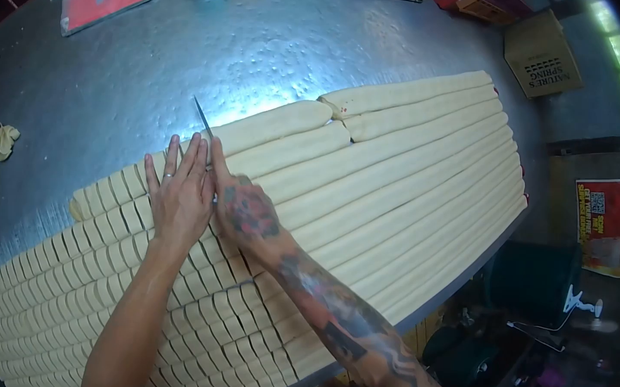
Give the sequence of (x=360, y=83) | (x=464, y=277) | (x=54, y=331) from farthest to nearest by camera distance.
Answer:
(x=464, y=277)
(x=360, y=83)
(x=54, y=331)

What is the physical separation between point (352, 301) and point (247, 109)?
368 millimetres

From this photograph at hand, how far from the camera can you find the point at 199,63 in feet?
1.424

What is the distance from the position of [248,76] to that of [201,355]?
0.538 meters

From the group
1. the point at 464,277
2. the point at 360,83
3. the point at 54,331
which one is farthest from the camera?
the point at 464,277

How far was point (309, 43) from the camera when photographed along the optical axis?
517 mm

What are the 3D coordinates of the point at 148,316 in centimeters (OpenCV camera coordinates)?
(-19.9, 15.3, 26.1)

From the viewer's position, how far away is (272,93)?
0.484 m

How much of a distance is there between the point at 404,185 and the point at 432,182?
0.096 m

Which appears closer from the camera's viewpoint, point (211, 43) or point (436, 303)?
point (211, 43)

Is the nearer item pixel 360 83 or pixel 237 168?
pixel 237 168

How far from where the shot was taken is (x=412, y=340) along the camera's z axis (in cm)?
147.5

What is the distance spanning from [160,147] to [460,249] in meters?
0.741

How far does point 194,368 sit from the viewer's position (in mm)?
381

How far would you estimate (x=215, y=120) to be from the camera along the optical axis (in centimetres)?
44.3

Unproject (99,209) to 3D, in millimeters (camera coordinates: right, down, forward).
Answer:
(-341, 18, 335)

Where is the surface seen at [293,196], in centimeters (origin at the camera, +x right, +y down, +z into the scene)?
(-3.0, 0.6, 47.0)

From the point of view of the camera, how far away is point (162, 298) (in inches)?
11.56

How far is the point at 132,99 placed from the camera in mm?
388

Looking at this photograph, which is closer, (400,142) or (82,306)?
(82,306)

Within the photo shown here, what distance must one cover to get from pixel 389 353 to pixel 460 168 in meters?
0.534

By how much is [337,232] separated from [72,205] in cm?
49.1

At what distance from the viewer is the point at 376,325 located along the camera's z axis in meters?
0.297
